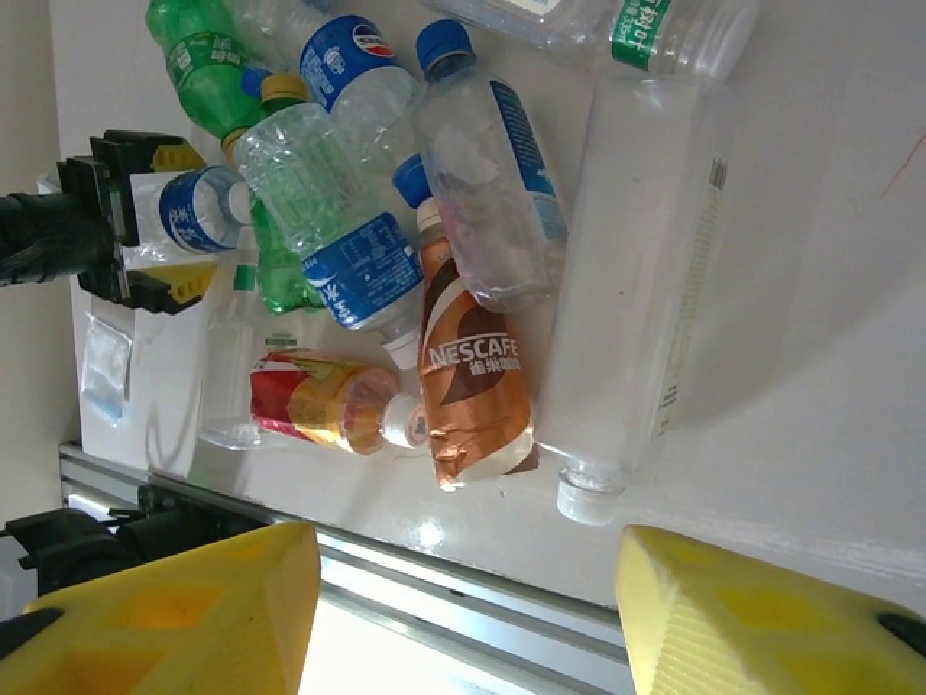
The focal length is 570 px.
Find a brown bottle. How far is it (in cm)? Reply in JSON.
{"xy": [478, 397], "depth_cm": 29.1}
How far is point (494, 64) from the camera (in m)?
0.33
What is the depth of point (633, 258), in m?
0.24
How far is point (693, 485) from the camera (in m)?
0.29
